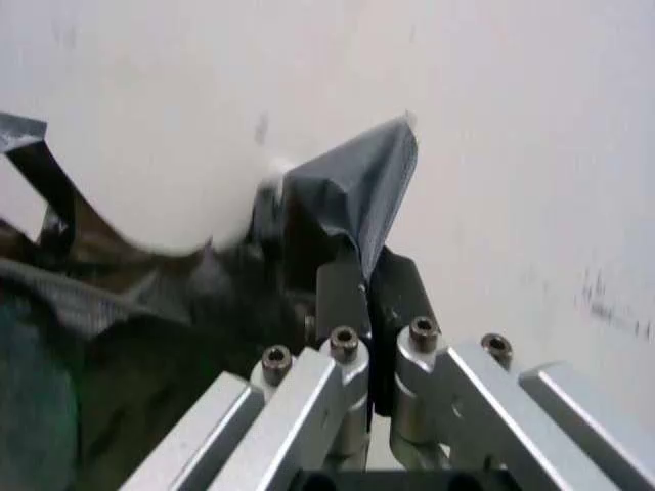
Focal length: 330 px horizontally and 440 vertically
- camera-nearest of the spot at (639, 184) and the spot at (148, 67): spot at (148, 67)
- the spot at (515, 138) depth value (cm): 51.1
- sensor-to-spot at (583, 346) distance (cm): 51.1
